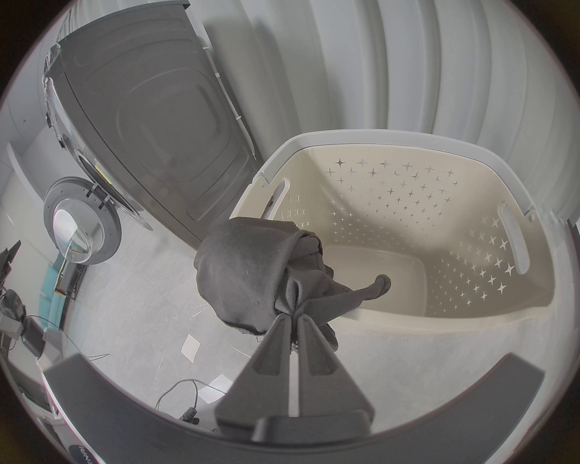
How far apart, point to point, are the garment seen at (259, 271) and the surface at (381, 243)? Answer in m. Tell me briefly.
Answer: Somewhere around 0.411 m.
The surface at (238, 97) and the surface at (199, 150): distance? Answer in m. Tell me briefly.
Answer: I'd say 0.311 m.
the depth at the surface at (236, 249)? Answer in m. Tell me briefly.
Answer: Maybe 0.114 m.
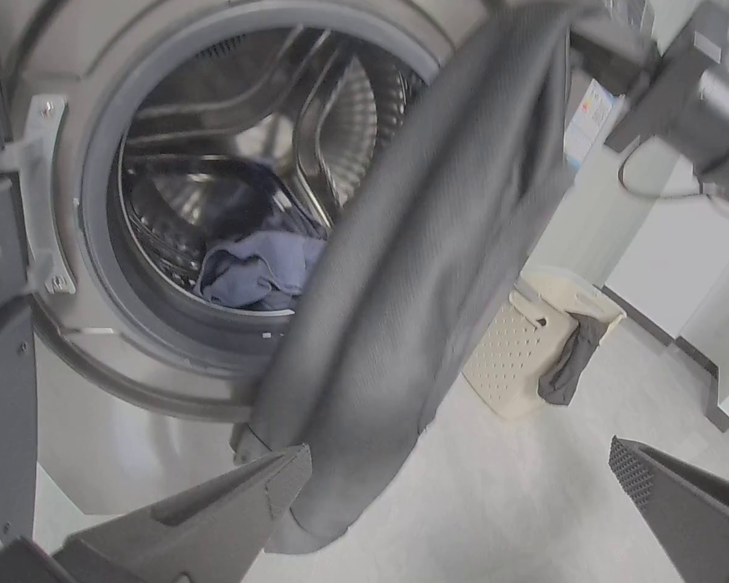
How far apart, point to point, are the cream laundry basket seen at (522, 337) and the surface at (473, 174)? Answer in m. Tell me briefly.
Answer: Somewhere around 0.633 m.
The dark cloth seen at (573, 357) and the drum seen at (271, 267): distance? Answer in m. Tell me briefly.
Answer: I'd say 0.567 m.
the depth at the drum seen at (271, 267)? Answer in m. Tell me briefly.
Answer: Maybe 0.357 m.
